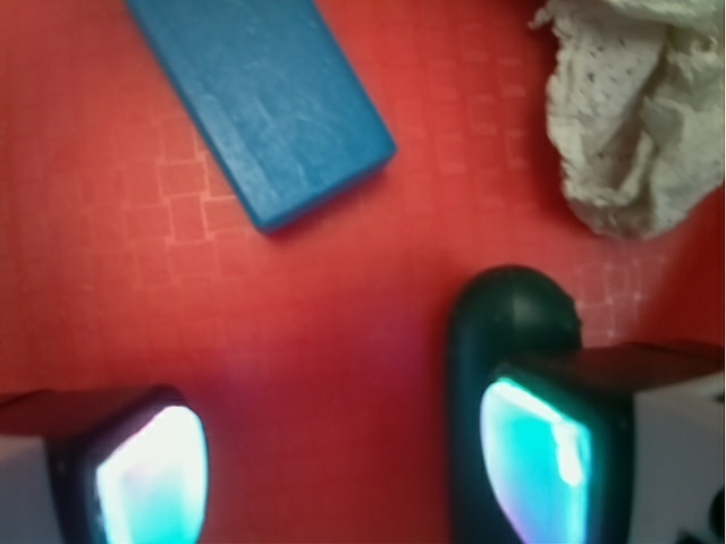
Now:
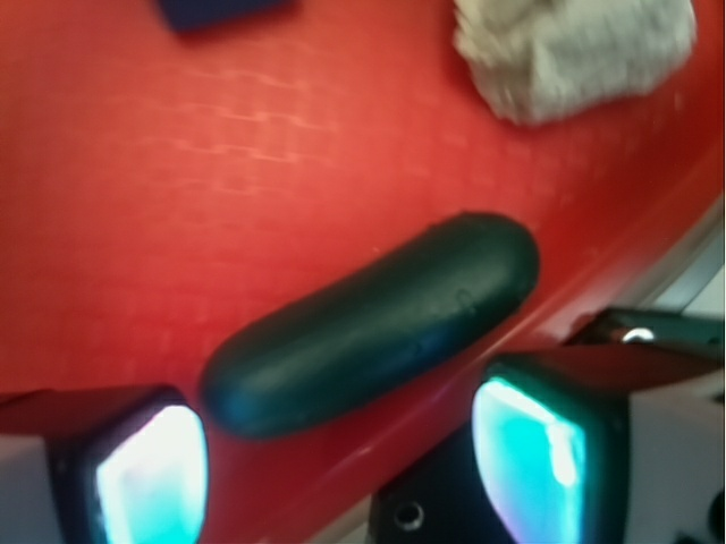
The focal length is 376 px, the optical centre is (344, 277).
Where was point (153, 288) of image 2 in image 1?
[306, 481]
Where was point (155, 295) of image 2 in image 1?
[310, 486]
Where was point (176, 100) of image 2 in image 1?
[290, 299]
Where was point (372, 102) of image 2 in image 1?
[479, 253]
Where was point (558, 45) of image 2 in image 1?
[673, 188]
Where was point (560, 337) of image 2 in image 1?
hidden
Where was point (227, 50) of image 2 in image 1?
[329, 238]
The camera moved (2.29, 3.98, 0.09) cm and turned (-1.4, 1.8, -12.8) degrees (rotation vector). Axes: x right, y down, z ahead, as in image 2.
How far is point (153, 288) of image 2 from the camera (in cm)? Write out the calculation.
Match in image 1: (306, 481)
Lens distortion: small
Corrected for the turn = (306, 481) rotated by (1.4, -1.8, 12.8) degrees = (252, 456)
Shift in y = 456 - 288 = 168 px
Pixels from centre = 456 - 277 = 179 px
Depth = (focal length × move down - pixels from centre × move ahead) / shift = (376 × 3.98 - 179 × 0.09) / 168 = (1496.48 - 16.11) / 168 = 1480.37 / 168 = 8.8 cm
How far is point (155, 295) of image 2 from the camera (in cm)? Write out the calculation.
Match in image 1: (310, 486)
Lens distortion: small
Corrected for the turn = (310, 486) rotated by (1.4, -1.8, 12.8) degrees = (254, 461)
Shift in y = 461 - 295 = 166 px
Pixels from centre = 461 - 277 = 184 px
Depth = (focal length × move down - pixels from centre × move ahead) / shift = (376 × 3.98 - 184 × 0.09) / 166 = (1496.48 - 16.56) / 166 = 1479.92 / 166 = 8.9 cm
